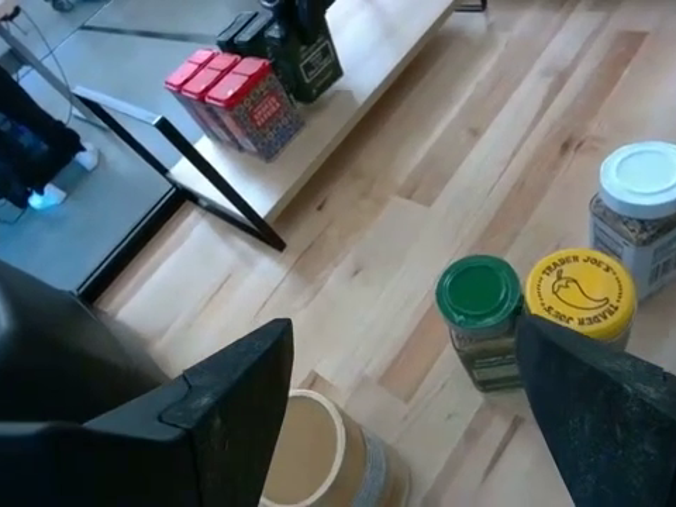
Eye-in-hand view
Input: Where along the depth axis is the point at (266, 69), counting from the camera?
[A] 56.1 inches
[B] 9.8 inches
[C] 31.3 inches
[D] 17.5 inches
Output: D
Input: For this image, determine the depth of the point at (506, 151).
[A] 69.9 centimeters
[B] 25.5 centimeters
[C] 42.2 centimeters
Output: C
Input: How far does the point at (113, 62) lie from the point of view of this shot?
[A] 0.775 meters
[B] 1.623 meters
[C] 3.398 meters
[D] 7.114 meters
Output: C
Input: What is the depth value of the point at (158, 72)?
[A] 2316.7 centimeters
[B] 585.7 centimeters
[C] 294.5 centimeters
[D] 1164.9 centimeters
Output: C
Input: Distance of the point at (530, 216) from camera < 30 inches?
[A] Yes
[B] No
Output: A
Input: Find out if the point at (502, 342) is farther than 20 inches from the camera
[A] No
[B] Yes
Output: A
